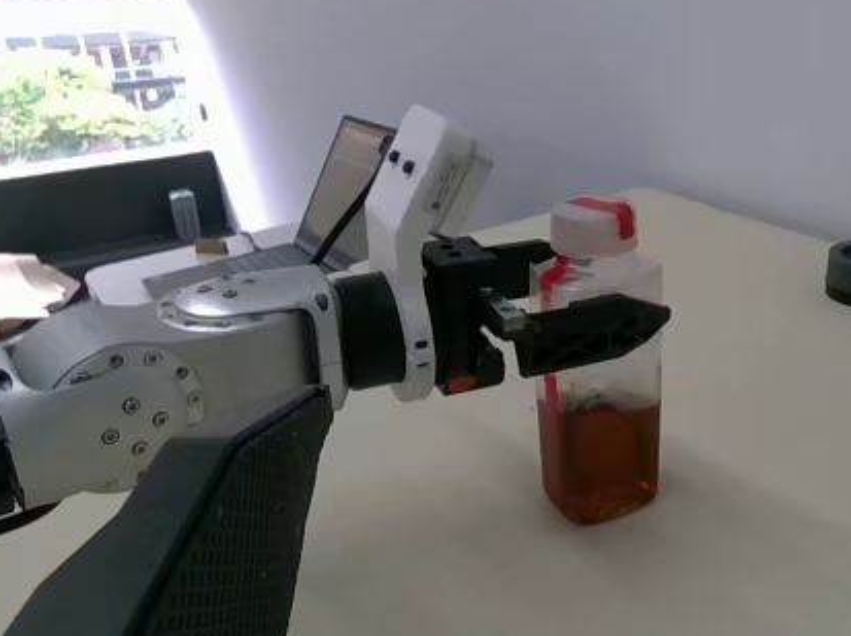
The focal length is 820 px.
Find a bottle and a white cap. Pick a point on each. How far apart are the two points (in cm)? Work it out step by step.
Bottle: pixel (600, 410), depth ~ 37.1 cm
White cap: pixel (590, 225), depth ~ 32.8 cm
Offset across the image ~ 7.9 cm
Depth offset = 37.1 - 32.8 = 4.3 cm
Total distance = sqrt(offset across the image**2 + depth offset**2) = sqrt(7.9**2 + 4.3**2) = 9.0 cm
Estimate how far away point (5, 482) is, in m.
0.25
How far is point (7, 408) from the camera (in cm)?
23.9
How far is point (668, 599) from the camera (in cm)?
36.7
